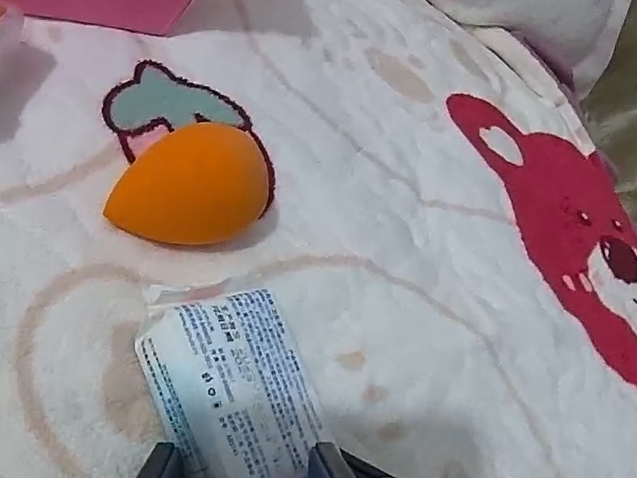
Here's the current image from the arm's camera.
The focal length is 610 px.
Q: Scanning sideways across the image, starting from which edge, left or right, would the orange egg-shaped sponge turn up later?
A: Right
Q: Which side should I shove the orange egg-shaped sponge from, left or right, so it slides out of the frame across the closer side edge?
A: Right
